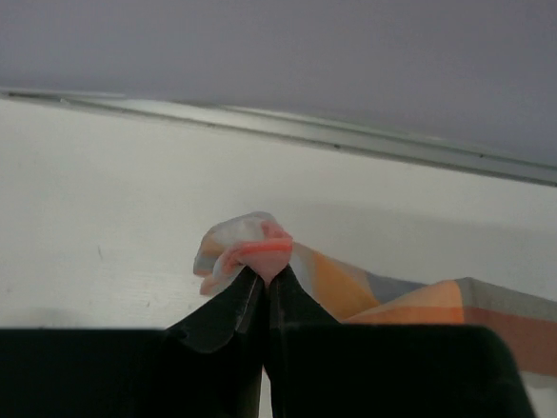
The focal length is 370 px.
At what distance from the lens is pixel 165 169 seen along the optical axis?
1.705ft

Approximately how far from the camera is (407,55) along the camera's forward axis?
0.41 m

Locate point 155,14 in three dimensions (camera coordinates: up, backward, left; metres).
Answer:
(0.203, -0.395, 0.128)

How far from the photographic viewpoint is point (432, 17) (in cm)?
35.9

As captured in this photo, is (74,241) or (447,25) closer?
(447,25)

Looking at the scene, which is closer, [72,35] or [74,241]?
[72,35]

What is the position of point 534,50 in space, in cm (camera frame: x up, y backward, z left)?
(16.5, -38.4, -26.7)

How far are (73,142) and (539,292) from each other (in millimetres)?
709

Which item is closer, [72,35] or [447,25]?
[447,25]

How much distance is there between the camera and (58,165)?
501mm

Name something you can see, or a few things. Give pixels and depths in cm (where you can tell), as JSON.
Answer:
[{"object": "table", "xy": [98, 198], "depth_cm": 49.6}, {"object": "placemat", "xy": [246, 247]}]

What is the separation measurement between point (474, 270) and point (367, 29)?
373mm

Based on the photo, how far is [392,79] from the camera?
455 mm

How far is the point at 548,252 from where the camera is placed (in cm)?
56.8

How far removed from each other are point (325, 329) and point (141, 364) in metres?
0.02

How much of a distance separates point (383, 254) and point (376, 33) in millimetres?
287

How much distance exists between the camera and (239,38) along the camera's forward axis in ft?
1.37

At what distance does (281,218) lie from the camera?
0.52 meters
